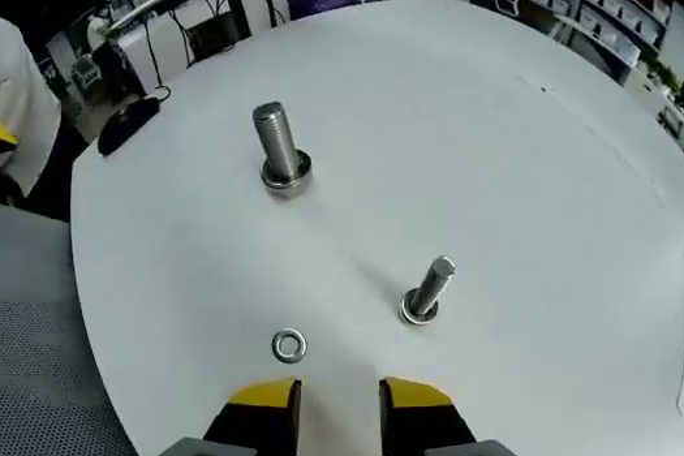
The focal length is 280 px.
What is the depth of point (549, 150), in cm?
19.2
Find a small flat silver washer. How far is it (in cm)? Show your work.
Location: (288, 344)
Edge pixels: (289, 328), (289, 364)
Span in pixels = 364 - 328 = 36 px
Physical span: about 2.0 cm
Distance from the camera = focal length * physical span / span in pixels = 280 * 2.0 / 36 = 15.6 cm
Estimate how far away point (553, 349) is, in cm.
12.2
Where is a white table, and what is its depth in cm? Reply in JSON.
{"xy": [520, 183], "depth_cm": 17.6}
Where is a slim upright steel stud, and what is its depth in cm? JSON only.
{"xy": [429, 289], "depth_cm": 10.5}
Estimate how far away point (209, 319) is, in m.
0.155
